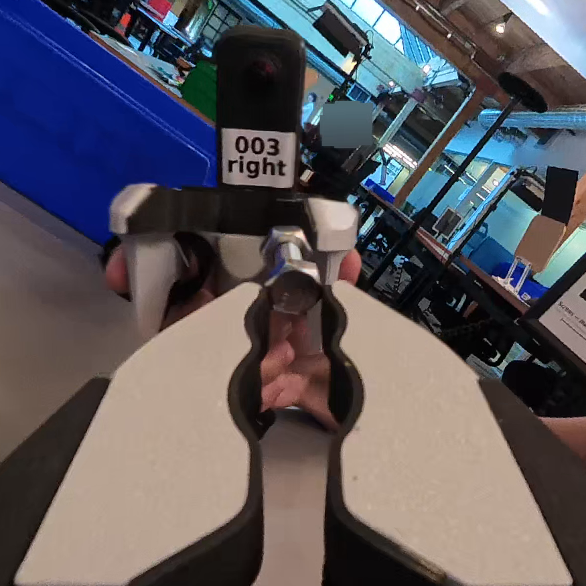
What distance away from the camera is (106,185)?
39.6 cm

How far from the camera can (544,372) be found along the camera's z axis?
2.822 meters

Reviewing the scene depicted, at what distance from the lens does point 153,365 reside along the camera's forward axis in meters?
0.097

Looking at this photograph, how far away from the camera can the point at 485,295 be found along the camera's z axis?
107.41 inches

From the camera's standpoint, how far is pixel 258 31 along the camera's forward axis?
27.3cm

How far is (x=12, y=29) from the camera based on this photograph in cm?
36.2

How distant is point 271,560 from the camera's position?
237mm

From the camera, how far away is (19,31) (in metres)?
0.362

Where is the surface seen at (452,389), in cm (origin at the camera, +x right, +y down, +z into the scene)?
(2.7, 1.7, 9.0)

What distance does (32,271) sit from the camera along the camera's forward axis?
322 mm
